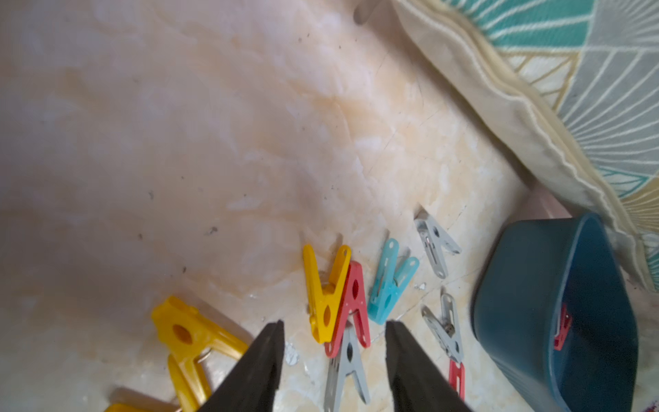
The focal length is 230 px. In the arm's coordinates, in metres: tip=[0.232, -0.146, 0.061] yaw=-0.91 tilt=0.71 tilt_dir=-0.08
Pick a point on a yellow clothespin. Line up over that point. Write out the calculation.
Yellow clothespin: at (323, 296)
Spot straight below the gripper: (288, 295)
Error right in the image ~ 0.017 m
Error up in the image ~ -0.001 m
Image right, in the arm's axes = (cos(yaw), sin(yaw)) = (cos(-0.91), sin(-0.91)) = (0.614, -0.790)
Image up, in the arm's axes = (-sin(yaw), cos(yaw)) = (0.790, 0.614)
Move = error right * image right + error up * image up = 0.017 * (0.614, -0.790) + (-0.001) * (0.790, 0.614) = (0.010, -0.014) m
Target = tip + move = (0.232, -0.146) + (0.010, -0.014) = (0.242, -0.160) m
Distance to move = sqrt(0.010**2 + (-0.014)**2) = 0.017 m
Lined up already (within 0.02 m)? 0.017 < 0.02, so yes
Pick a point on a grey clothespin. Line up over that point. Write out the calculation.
Grey clothespin: at (346, 364)
Spot straight below the gripper: (288, 295)
Error right in the image ~ 0.033 m
Error up in the image ~ -0.042 m
Image right, in the arm's axes = (cos(yaw), sin(yaw)) = (cos(-0.91), sin(-0.91)) = (0.614, -0.790)
Image up, in the arm's axes = (-sin(yaw), cos(yaw)) = (0.790, 0.614)
Move = error right * image right + error up * image up = 0.033 * (0.614, -0.790) + (-0.042) * (0.790, 0.614) = (-0.013, -0.052) m
Target = tip + move = (0.232, -0.146) + (-0.013, -0.052) = (0.219, -0.198) m
Distance to move = sqrt((-0.013)**2 + (-0.052)**2) = 0.054 m
Lined up already (within 0.02 m)? 0.054 >= 0.02, so no
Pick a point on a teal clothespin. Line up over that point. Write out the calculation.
Teal clothespin: at (392, 282)
Spot straight below the gripper: (288, 295)
Error right in the image ~ 0.077 m
Error up in the image ~ -0.002 m
Image right, in the arm's axes = (cos(yaw), sin(yaw)) = (cos(-0.91), sin(-0.91)) = (0.614, -0.790)
Image up, in the arm's axes = (-sin(yaw), cos(yaw)) = (0.790, 0.614)
Move = error right * image right + error up * image up = 0.077 * (0.614, -0.790) + (-0.002) * (0.790, 0.614) = (0.046, -0.062) m
Target = tip + move = (0.232, -0.146) + (0.046, -0.062) = (0.278, -0.208) m
Distance to move = sqrt(0.046**2 + (-0.062)**2) = 0.077 m
Lined up already (within 0.02 m)? 0.077 >= 0.02, so no
